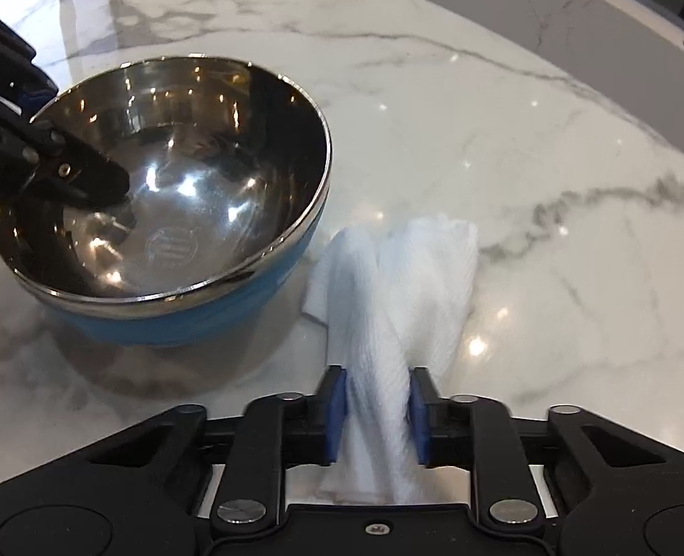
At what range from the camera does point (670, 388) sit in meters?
0.199

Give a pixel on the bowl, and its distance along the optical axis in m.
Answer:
(177,197), 0.203 m

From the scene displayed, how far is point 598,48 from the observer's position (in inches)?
41.01

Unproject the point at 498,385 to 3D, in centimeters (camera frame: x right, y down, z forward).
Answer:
(6.9, 4.8, 19.4)

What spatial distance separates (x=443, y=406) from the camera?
10.4 centimetres

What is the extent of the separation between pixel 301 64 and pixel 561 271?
0.234m

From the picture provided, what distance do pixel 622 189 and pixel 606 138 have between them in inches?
2.46

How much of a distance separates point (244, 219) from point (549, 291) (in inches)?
6.17

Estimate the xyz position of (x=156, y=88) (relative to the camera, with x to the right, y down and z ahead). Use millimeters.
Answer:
(-88, -87, 191)

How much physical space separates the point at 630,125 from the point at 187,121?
0.368 metres

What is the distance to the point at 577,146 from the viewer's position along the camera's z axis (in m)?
0.308

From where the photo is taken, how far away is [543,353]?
0.673 feet

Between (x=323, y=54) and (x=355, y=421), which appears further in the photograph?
(x=323, y=54)

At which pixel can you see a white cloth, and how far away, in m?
(413,284), 0.153 m

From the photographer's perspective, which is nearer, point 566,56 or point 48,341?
point 48,341

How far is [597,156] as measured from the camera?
1.002ft

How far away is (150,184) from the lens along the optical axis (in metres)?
0.201

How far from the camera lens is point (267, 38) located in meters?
0.340

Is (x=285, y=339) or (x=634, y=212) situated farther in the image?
(x=634, y=212)
